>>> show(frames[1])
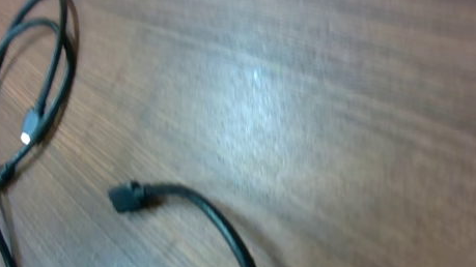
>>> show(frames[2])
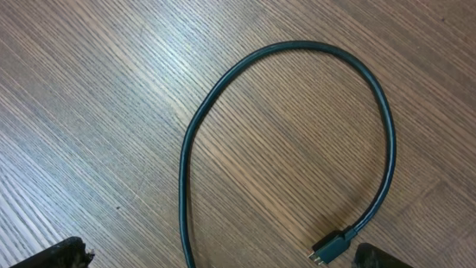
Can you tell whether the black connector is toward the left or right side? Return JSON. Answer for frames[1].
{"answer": "left"}
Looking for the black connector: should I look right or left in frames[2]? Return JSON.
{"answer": "right"}
